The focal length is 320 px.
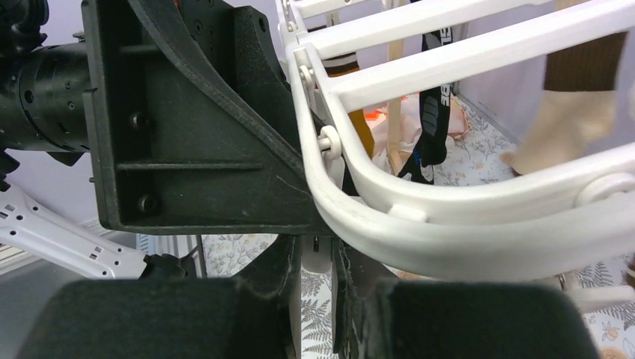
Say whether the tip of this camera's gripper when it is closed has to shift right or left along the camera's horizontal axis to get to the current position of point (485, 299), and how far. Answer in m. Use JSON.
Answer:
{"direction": "right", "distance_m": 0.018}

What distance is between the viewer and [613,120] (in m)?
0.38

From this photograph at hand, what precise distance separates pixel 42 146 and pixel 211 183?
11.9cm

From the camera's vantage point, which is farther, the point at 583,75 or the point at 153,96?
the point at 583,75

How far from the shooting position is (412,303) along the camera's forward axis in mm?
33

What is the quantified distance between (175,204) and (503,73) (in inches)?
30.48

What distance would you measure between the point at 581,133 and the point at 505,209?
453 mm

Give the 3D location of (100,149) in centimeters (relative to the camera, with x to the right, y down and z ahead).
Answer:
(-7.4, -1.1, 10.7)

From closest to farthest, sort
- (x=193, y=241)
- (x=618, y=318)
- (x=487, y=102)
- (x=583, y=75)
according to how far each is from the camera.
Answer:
(x=583, y=75) → (x=618, y=318) → (x=193, y=241) → (x=487, y=102)

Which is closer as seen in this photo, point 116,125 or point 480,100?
point 116,125

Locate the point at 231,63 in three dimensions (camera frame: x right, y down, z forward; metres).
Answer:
(-0.047, -0.064, 0.173)

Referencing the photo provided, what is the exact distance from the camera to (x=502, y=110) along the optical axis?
735 millimetres

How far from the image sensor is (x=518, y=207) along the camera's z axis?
0.232 feet

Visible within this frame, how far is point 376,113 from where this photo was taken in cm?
77.2

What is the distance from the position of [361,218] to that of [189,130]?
7.4 cm

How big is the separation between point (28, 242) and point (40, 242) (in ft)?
0.03

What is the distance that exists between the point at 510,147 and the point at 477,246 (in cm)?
74.6

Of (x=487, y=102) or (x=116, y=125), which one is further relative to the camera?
(x=487, y=102)

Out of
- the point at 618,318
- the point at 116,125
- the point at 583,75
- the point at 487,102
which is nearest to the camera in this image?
the point at 116,125

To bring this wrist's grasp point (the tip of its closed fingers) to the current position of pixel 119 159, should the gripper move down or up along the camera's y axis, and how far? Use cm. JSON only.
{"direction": "up", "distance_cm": 2.6}

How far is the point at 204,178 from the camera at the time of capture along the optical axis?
116 mm

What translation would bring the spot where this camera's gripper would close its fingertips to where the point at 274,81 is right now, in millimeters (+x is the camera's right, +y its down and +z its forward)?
(-24, -72, 21)

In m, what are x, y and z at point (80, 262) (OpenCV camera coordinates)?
(-0.315, 0.105, 0.421)

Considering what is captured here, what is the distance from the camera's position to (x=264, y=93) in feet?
0.56

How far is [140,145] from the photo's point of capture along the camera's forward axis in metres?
0.12

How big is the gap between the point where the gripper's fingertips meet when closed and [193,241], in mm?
593

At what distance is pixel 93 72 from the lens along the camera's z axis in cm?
10.3
